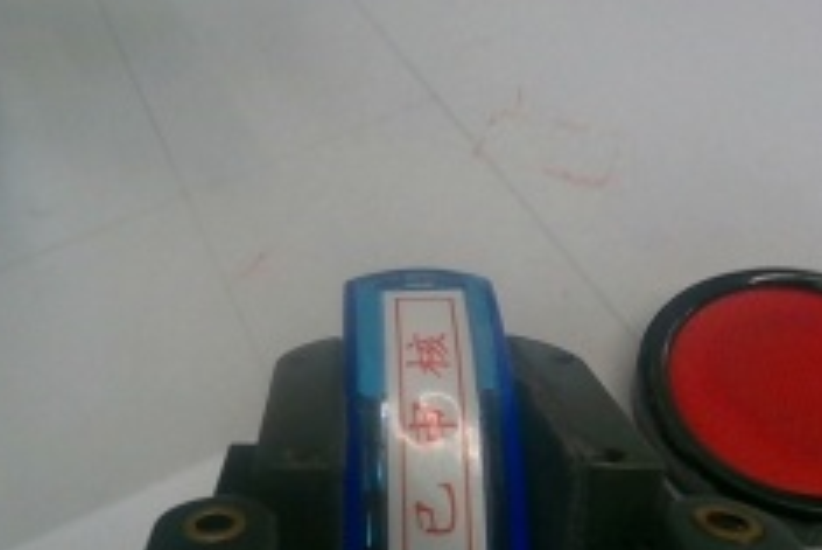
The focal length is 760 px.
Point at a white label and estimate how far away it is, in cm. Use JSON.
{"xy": [435, 453], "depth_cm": 8.6}
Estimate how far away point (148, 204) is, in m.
0.25
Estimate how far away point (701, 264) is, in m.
0.21
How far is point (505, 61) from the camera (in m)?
0.27
